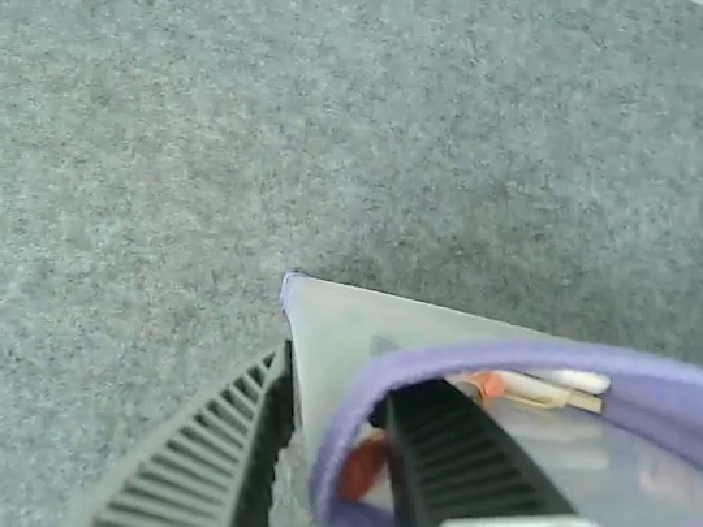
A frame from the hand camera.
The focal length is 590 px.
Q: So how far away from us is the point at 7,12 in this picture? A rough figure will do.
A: 12 in
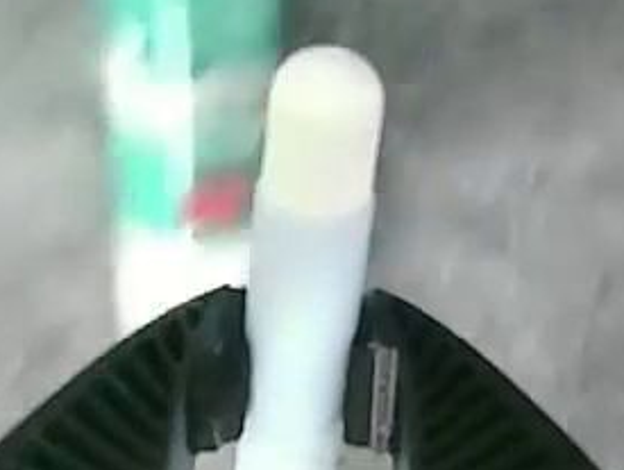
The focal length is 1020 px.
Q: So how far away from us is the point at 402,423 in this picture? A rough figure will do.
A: 4 in
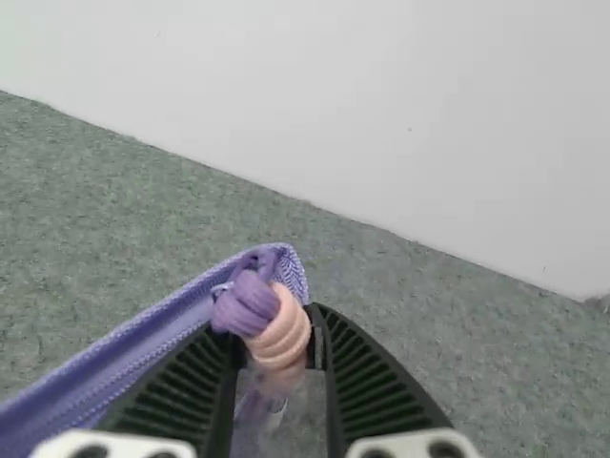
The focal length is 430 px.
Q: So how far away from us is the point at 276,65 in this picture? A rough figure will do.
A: 17 in
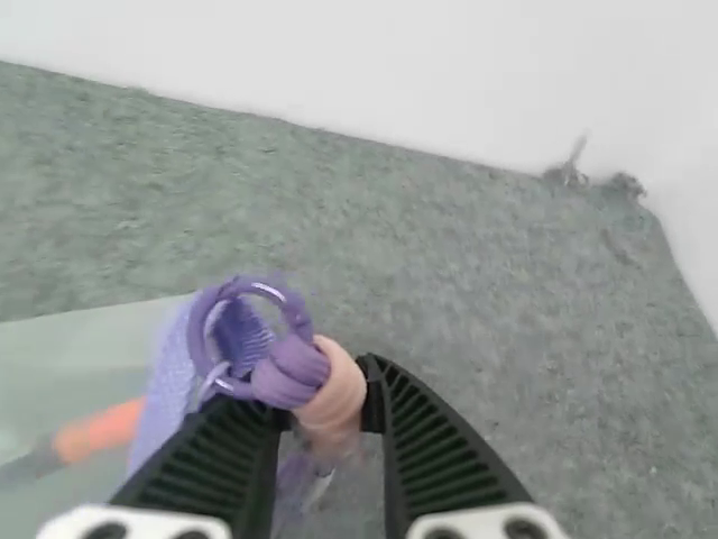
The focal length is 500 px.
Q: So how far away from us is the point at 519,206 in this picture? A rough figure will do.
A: 18 in
